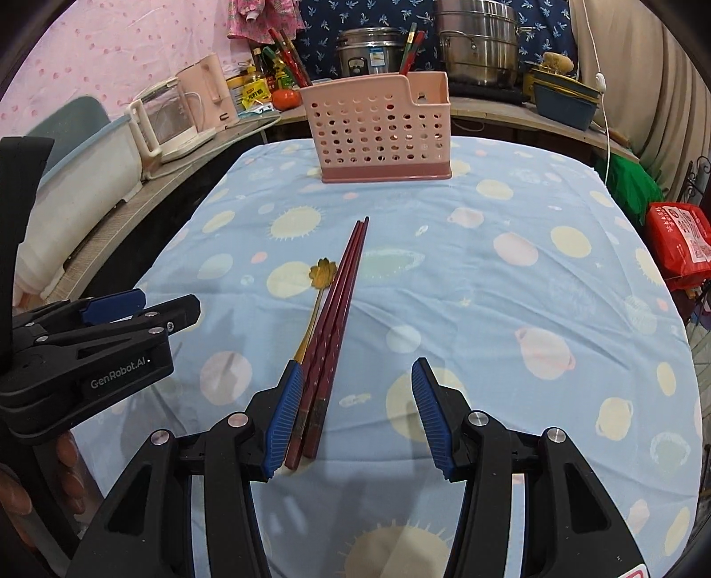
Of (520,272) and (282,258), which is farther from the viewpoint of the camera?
(282,258)

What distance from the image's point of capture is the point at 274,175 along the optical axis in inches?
16.86

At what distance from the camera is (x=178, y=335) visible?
0.228m

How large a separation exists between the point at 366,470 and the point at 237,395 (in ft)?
0.353

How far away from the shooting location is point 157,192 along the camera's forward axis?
37.2 centimetres

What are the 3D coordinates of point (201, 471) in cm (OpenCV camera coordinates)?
(-4.7, 5.2, 6.1)

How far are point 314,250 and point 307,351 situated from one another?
116mm

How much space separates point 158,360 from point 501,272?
0.808 feet

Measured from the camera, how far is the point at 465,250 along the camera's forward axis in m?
0.240

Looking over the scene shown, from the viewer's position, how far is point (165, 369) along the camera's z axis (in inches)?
3.52

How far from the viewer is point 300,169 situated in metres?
0.425

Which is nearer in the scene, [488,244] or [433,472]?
[433,472]

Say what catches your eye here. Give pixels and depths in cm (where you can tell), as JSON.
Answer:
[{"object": "red bag", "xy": [680, 240]}, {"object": "pink perforated utensil holder", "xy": [382, 129], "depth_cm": 29.5}, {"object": "gold spoon", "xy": [321, 271], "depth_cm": 24.0}]

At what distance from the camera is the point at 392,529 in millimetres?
113

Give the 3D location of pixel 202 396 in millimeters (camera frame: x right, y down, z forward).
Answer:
(-123, 77, 183)

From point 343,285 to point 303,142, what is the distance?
454 millimetres

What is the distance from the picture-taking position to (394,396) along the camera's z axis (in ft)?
0.547

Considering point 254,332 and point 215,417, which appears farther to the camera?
point 254,332
